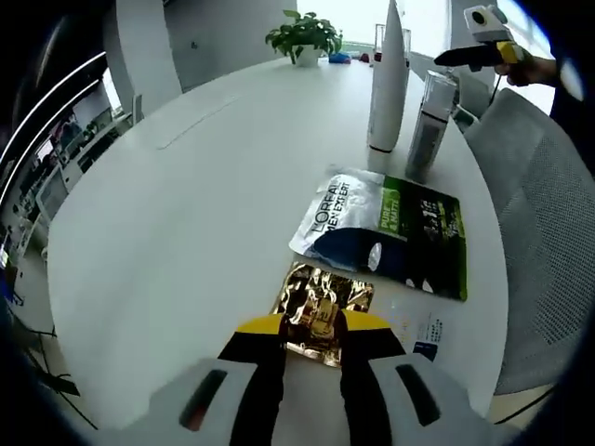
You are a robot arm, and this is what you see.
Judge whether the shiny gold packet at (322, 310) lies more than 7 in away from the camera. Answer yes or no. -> no
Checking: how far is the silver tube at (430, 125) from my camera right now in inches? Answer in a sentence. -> I'd estimate 5.4 in.
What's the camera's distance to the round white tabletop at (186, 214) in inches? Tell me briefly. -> 7.5 in.
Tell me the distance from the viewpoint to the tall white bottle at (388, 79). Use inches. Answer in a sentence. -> It's about 4.7 in away.
